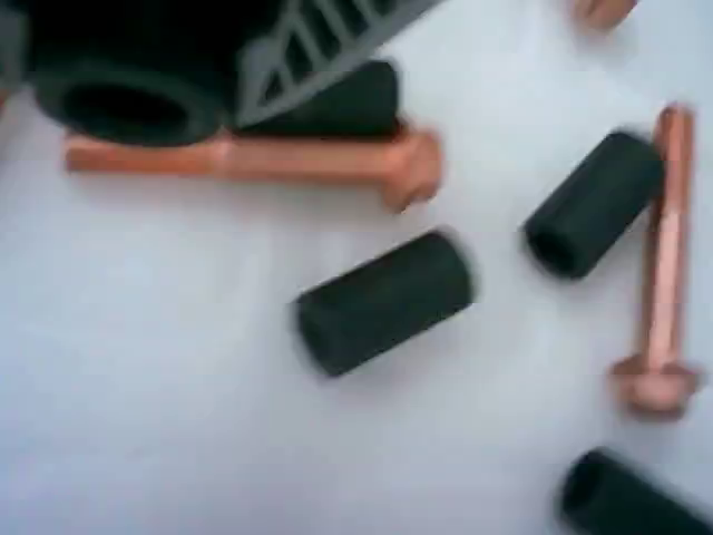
<question>What's the distance to point (576, 78) from the camera position? Roughly is fine. Don't use digits.</question>
<answer>seven inches</answer>
<question>What's the distance to point (647, 56) from the camera position? Roughly is fine. Don't use digits.</question>
<answer>seven inches</answer>
<question>What's the distance to point (626, 28) from the camera position? Roughly is fine. Don't use digits.</question>
<answer>seven inches</answer>
<question>What's the distance to point (691, 64) from the camera position? Roughly is fine. Don't use digits.</question>
<answer>seven inches</answer>
<question>What's the distance to point (645, 41) from the camera position? Roughly is fine. Don't use digits.</question>
<answer>seven inches</answer>
